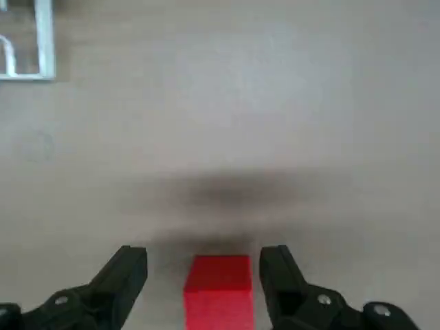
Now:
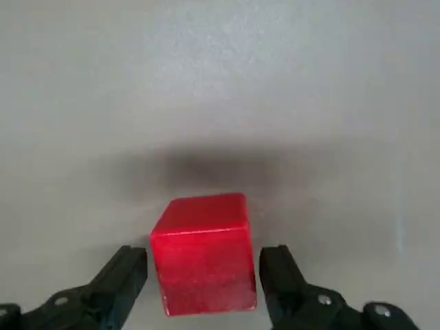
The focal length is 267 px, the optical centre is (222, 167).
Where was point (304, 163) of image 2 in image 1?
[294, 238]
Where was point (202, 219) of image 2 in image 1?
[219, 280]
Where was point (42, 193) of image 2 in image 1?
[100, 243]
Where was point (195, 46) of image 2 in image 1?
[222, 152]
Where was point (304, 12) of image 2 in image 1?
[299, 136]
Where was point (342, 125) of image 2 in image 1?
[323, 214]
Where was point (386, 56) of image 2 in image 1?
[356, 170]
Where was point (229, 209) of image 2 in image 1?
[237, 272]
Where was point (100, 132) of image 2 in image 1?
[148, 204]
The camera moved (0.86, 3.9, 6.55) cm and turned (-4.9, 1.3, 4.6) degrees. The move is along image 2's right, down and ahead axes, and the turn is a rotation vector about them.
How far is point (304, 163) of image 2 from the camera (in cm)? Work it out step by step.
Match in image 1: (294, 238)
Lens distortion: small
Without the rotation = (294, 238) rotated by (4.9, -1.3, -4.6) degrees = (291, 208)
Parallax in y = 208 - 163 = 45 px
Pixels from centre = 208 - 167 = 41 px
Depth = (focal length * move down - pixels from centre * move ahead) / parallax = (267 * 3.9 - 41 * 6.55) / 45 = (1041.3 - 268.55) / 45 = 772.75 / 45 = 17.2 cm
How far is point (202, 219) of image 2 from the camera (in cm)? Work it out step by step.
Match in image 1: (219, 280)
Lens distortion: small
Without the rotation = (219, 280) rotated by (4.9, -1.3, -4.6) degrees = (221, 254)
Parallax in y = 254 - 219 = 35 px
Pixels from centre = 254 - 167 = 87 px
Depth = (focal length * move down - pixels from centre * move ahead) / parallax = (267 * 3.9 - 87 * 6.55) / 35 = (1041.3 - 569.85) / 35 = 471.45 / 35 = 13.5 cm
